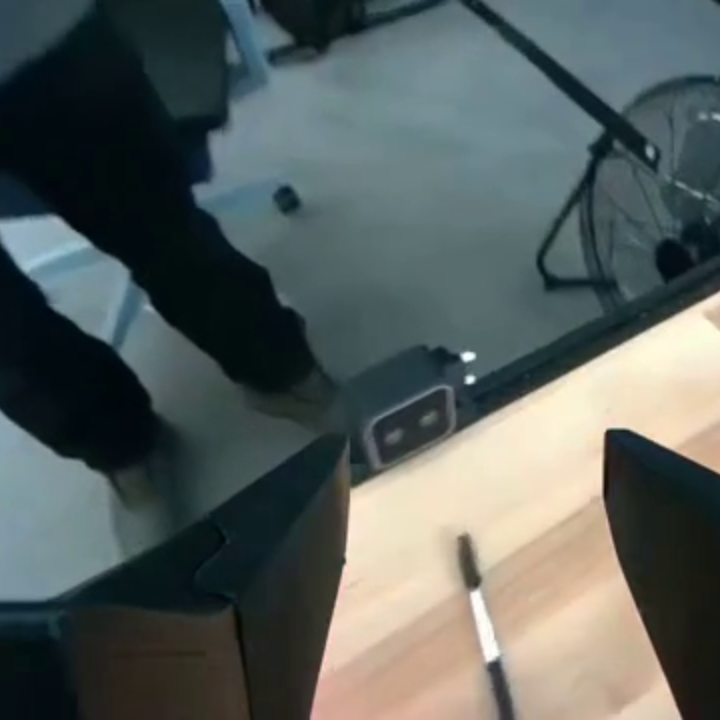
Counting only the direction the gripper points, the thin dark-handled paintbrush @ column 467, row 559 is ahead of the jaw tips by 15 centimeters.
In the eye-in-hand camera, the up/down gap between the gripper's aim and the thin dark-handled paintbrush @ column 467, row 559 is 13 centimeters down.
